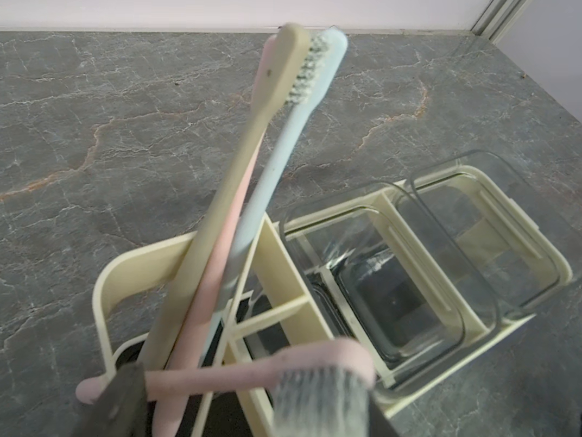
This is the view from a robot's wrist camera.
Input: Seen from the camera, which is farther off, pixel [512, 88] or pixel [331, 149]?
Output: pixel [512, 88]
Input: Seen from the camera, which is farther off, pixel [340, 164] or pixel [527, 0]?
Output: pixel [527, 0]
Input: Seen from the camera, which is farther off, pixel [578, 309] or pixel [17, 405]?
Output: pixel [578, 309]
Input: Need depth of pixel [12, 412] from the camera.
Output: 174 mm
Input: Length of the straight line joining pixel [578, 309] and pixel [12, 412]?
Output: 416 mm
Input: I'm wondering how far pixel [17, 405] is from pixel [340, 164].
Output: 292 mm
Input: how far between pixel [527, 0] and pixel [512, 88]
Output: 181 mm
